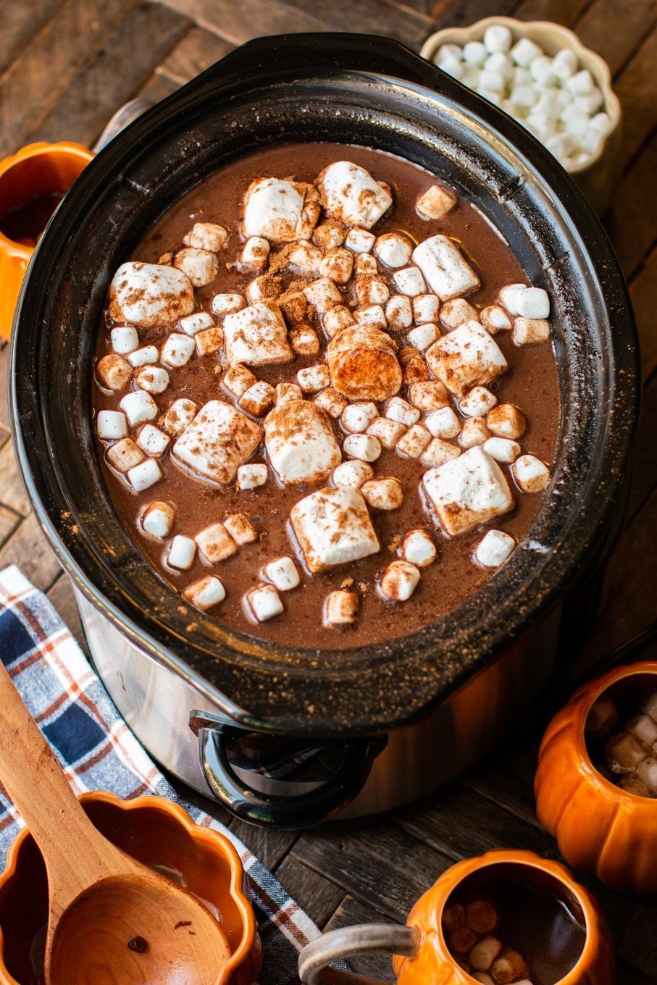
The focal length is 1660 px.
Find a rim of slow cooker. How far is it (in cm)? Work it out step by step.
Pixel: (410, 650)
Edge pixels: (321, 35), (331, 724)
Apparent size = √((331 − 321)² + (724 − 35)²) = 689 px
Actual size ≈ 27.9 cm
Distance = focal length × actual size / apparent size = 1660 × 27.9 / 689 = 67.2 cm
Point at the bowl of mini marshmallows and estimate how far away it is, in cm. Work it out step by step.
Pixel: (542, 92)
Edge pixels: (446, 29), (620, 158)
Apparent size = √((620 − 446)² + (158 − 29)²) = 217 px
Actual size ≈ 12.2 cm
Distance = focal length × actual size / apparent size = 1660 × 12.2 / 217 = 93.3 cm
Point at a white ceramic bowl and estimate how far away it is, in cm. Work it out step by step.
Pixel: (552, 43)
Edge pixels: (490, 17), (621, 166)
Apparent size = √((621 − 490)² + (166 − 17)²) = 198 px
Actual size ≈ 11.0 cm
Distance = focal length × actual size / apparent size = 1660 × 11.0 / 198 = 92.2 cm
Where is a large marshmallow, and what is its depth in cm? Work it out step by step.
Pixel: (468, 490)
Edge pixels: (432, 501), (505, 479)
Apparent size = √((505 − 432)² + (501 − 479)²) = 76 px
Actual size ≈ 3.2 cm
Distance = focal length × actual size / apparent size = 1660 × 3.2 / 76 = 69.9 cm
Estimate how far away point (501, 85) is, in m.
0.94
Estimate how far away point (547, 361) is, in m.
0.72
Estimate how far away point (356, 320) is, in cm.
72.9
